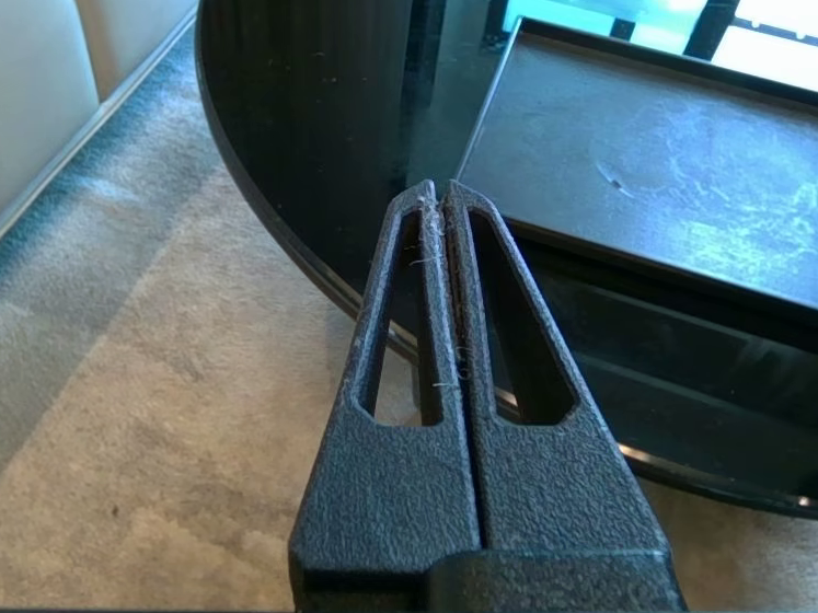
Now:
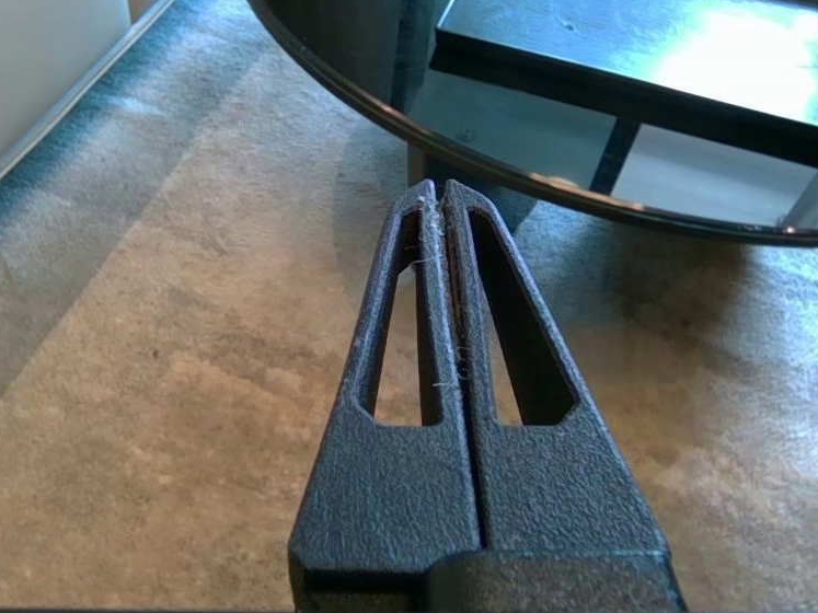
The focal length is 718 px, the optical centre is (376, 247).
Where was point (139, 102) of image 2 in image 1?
[112, 184]
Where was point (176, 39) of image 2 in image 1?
[157, 106]
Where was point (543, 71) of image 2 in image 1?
[584, 255]
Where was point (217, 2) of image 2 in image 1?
hidden
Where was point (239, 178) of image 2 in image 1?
[220, 281]
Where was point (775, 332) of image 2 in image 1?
out of view
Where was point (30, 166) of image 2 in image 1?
out of view
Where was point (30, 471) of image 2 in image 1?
out of view
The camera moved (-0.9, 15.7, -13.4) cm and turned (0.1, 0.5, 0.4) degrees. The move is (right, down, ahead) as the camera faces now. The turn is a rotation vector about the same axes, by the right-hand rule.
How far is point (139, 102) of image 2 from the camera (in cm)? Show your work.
In image 1: (112, 184)
Lens distortion: small
Without the rotation = (112, 184) rotated by (-0.1, -0.5, -0.4) degrees = (104, 187)
Disparity in y = 187 - 102 = 85 px
Pixels from centre = 187 - 247 = -60 px
Depth = (focal length * move down - pixels from centre * move ahead) / disparity = (718 * 15.7 - (-60) * (-13.4)) / 85 = (11272.6 - 804) / 85 = 10468.6 / 85 = 123.2 cm
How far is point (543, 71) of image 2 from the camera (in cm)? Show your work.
In image 1: (584, 255)
Lens distortion: small
Without the rotation = (584, 255) rotated by (-0.1, -0.5, -0.4) degrees = (577, 255)
Disparity in y = 255 - 71 = 184 px
Pixels from centre = 255 - 247 = 8 px
Depth = (focal length * move down - pixels from centre * move ahead) / disparity = (718 * 15.7 - 8 * (-13.4)) / 184 = (11272.6 - (-107.2)) / 184 = 11379.8 / 184 = 61.8 cm
